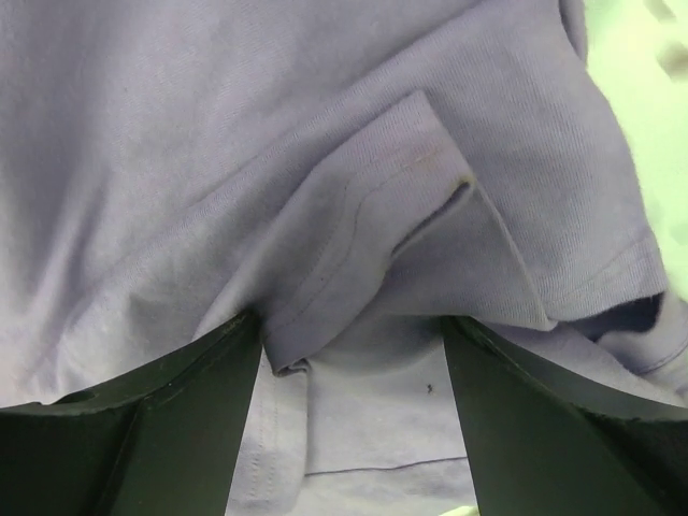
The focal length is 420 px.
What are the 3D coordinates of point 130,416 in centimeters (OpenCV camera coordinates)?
(-3.3, 2.3, 6.3)

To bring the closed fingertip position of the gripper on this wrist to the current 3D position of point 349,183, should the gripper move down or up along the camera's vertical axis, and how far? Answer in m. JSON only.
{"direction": "up", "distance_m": 0.042}

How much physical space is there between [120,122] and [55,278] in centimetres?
6.7

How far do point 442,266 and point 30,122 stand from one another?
0.431ft

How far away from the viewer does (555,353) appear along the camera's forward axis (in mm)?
136

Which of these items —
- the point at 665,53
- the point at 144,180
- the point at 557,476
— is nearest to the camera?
the point at 557,476

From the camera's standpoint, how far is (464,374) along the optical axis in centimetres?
11.7

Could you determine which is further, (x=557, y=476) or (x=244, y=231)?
(x=244, y=231)

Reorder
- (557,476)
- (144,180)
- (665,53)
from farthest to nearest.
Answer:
(144,180)
(665,53)
(557,476)

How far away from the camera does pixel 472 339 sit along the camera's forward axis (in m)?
0.112

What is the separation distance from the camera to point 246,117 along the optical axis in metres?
0.117

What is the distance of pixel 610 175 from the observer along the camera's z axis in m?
0.115

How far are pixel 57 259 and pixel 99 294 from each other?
1.9 cm

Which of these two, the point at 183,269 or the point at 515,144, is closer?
the point at 515,144

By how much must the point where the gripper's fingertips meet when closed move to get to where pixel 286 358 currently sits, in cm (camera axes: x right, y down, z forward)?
(-2.2, 1.6, 0.3)

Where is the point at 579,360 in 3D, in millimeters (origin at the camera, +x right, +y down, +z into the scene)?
(74, 31, 137)

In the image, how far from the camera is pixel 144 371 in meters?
0.088

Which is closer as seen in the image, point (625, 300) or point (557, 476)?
point (557, 476)

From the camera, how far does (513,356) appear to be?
0.096m

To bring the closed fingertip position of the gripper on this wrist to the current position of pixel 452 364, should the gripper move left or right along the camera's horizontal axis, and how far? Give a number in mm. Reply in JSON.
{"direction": "right", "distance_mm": 32}

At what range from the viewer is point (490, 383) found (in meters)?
0.096

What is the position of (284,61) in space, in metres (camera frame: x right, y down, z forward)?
(-0.018, -0.053, 0.110)

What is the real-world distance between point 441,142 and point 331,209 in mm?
37

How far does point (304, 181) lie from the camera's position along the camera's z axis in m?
0.123

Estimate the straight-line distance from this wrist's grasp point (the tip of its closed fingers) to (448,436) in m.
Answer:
0.072

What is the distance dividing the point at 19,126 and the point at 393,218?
0.375 feet

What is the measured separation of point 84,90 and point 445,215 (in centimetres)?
11.1
